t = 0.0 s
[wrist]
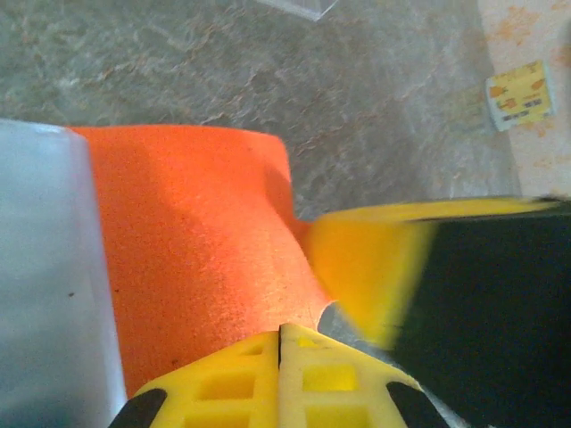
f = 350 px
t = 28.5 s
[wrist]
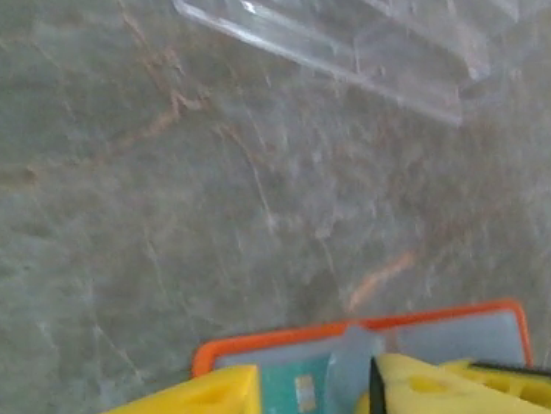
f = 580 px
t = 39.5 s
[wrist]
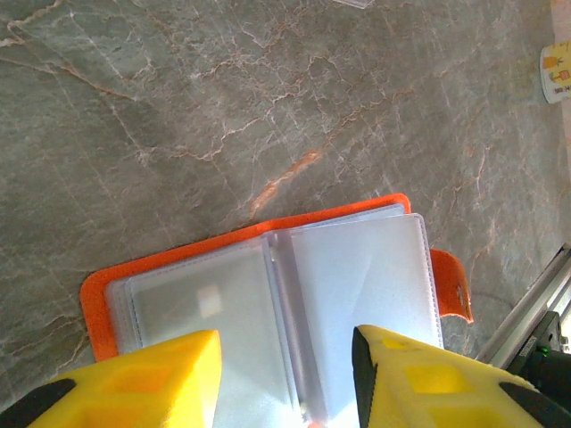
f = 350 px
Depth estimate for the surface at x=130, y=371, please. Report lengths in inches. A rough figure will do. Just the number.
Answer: 3
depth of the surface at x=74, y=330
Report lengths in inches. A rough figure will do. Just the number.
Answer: 4
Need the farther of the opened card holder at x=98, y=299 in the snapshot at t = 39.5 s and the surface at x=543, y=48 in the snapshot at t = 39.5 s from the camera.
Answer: surface at x=543, y=48 in the snapshot at t = 39.5 s
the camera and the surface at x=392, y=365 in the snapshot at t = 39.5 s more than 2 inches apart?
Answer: yes
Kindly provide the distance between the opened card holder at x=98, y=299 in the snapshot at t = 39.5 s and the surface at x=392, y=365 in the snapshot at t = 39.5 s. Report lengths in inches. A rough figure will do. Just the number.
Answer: 4
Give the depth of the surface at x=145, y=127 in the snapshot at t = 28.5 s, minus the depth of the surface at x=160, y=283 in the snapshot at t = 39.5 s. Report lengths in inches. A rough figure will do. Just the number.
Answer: 2
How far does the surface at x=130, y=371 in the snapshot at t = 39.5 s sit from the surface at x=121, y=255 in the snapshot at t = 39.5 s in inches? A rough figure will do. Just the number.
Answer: 2
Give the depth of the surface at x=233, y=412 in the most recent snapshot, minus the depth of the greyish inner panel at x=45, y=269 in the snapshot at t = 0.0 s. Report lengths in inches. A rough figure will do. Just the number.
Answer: 2
